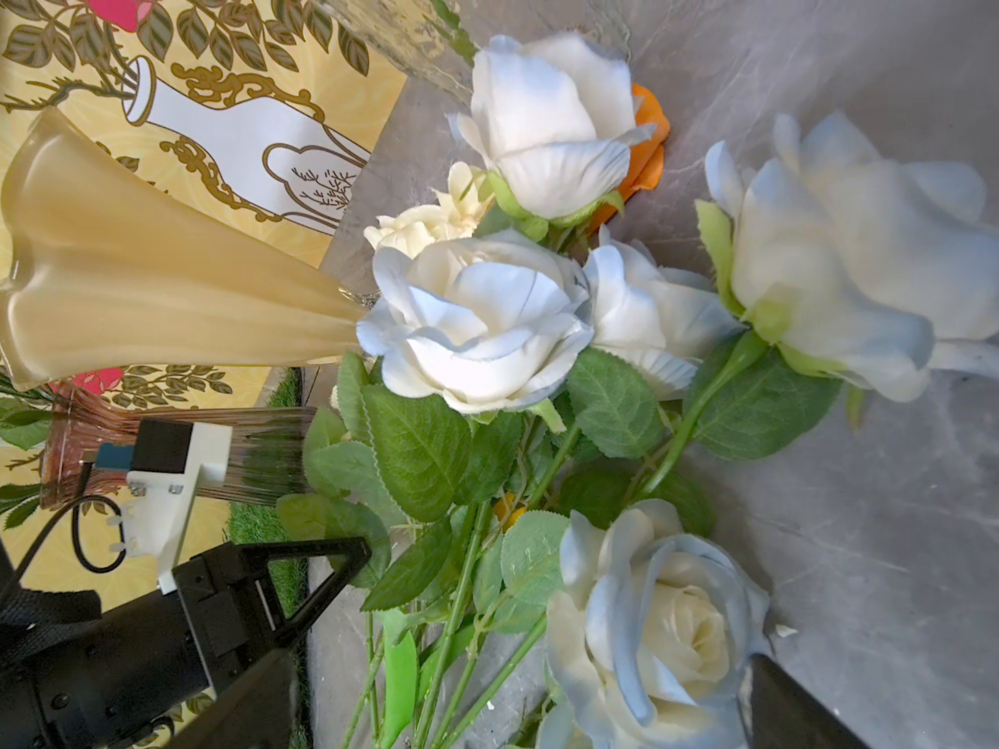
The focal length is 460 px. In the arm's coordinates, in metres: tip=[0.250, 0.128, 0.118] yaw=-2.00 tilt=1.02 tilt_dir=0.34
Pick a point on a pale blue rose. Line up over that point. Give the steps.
Pale blue rose: pixel (655, 641)
Spot straight below the gripper: (711, 618)
Offset right in the picture ≈ -0.010 m
Offset up in the picture ≈ -0.005 m
Picture right, in the arm's axes = (cos(yaw), sin(yaw)) = (cos(-2.00), sin(-2.00)) = (-0.416, -0.909)
Picture up, in the arm's axes = (-sin(yaw), cos(yaw)) = (0.909, -0.416)
Move = offset right × picture right + offset up × picture up = -0.010 × (-0.416, -0.909) + (-0.005) × (0.909, -0.416) = (0.000, 0.011) m
Goal = tip + move = (0.250, 0.128) + (0.000, 0.011) = (0.250, 0.139) m
Distance to move = √(0.000² + 0.011²) = 0.011 m
Lined up already (within 0.02 m)? 0.011 < 0.02, so yes
